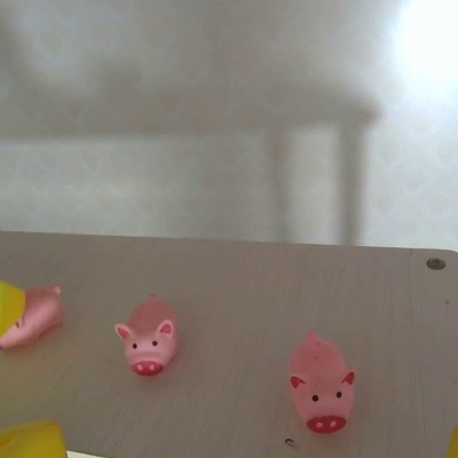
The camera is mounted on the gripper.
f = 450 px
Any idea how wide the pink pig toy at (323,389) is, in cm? 2.9 cm
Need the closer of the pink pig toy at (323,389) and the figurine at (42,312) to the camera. the pink pig toy
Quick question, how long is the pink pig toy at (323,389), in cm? 4.5 cm
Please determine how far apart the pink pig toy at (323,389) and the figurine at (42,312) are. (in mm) 192 mm
